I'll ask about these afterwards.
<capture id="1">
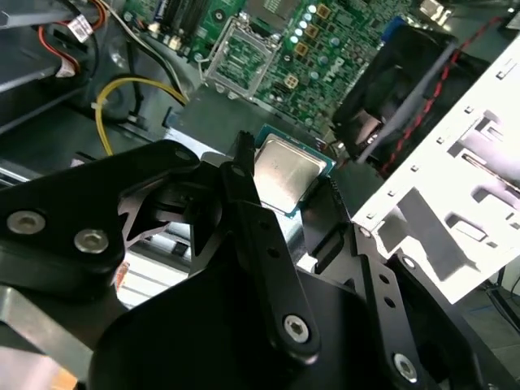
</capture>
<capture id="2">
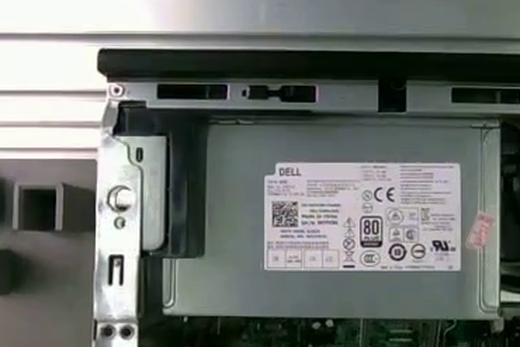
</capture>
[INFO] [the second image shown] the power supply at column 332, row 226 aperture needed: 106 mm
